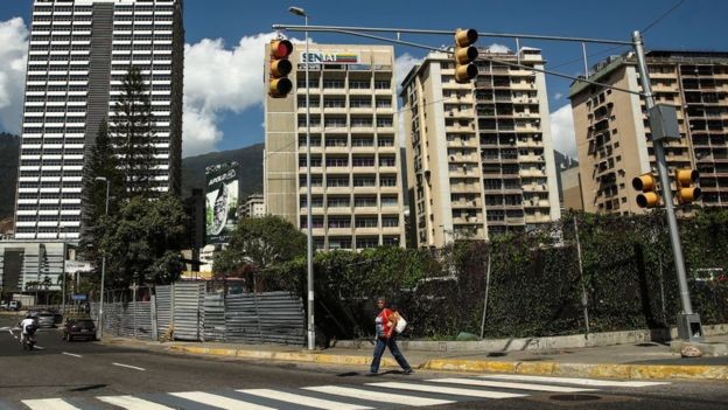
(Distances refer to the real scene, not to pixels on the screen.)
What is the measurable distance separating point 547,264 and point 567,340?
6.02ft

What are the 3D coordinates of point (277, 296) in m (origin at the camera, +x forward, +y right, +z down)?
(20.27, -2.96, 3.10)

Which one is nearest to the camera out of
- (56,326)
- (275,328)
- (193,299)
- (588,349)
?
(588,349)

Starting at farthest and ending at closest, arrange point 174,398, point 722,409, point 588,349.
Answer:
point 588,349 → point 174,398 → point 722,409

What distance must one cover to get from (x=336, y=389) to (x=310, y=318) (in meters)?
7.91

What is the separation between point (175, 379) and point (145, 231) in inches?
1154

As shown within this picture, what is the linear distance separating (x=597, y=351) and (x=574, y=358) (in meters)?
1.41

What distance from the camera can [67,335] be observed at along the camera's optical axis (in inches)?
1307

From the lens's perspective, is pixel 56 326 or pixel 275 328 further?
pixel 56 326

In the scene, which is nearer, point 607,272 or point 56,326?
point 607,272

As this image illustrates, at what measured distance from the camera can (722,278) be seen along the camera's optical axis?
596 inches

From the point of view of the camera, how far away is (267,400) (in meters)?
8.54

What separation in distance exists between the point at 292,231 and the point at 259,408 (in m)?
59.9

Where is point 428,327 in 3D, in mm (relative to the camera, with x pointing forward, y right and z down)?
(16172, 1760, 3330)

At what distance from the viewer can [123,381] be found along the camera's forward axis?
1158 centimetres

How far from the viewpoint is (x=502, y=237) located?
1476 cm

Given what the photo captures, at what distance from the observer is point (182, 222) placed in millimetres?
41188

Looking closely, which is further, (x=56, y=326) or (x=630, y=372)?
(x=56, y=326)

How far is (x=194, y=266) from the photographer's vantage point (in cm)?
6444

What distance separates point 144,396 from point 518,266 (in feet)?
29.9

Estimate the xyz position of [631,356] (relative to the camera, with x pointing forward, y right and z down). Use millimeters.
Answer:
(11422, 5141, 2912)

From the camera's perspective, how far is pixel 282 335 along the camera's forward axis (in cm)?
2012

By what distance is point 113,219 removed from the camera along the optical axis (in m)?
39.7
